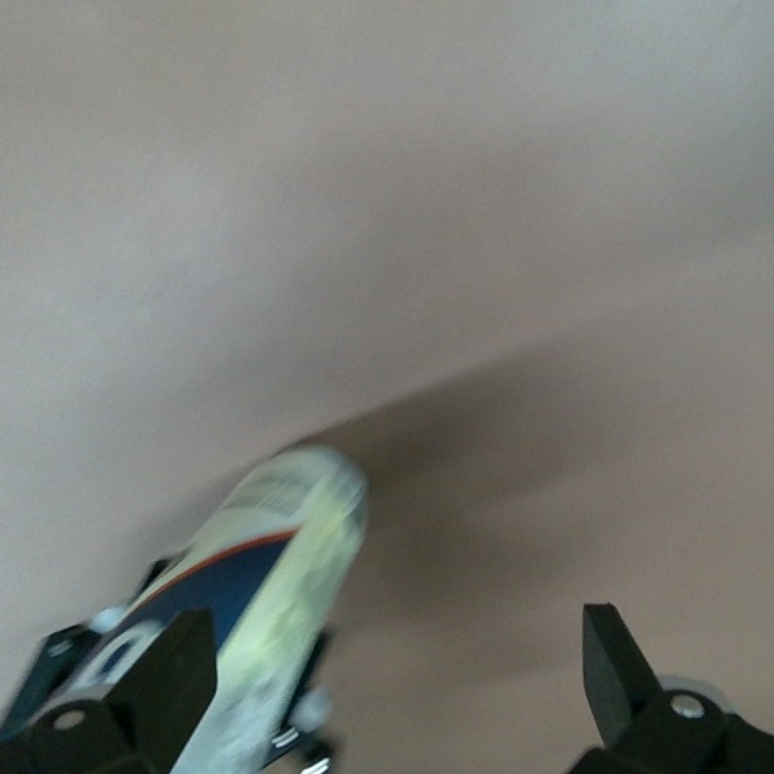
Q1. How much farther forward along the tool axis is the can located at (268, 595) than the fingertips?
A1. 0.094 m

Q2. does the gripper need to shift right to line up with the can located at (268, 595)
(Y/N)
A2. N

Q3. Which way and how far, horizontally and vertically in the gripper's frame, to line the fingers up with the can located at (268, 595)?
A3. 0.061 m left and 0.038 m down

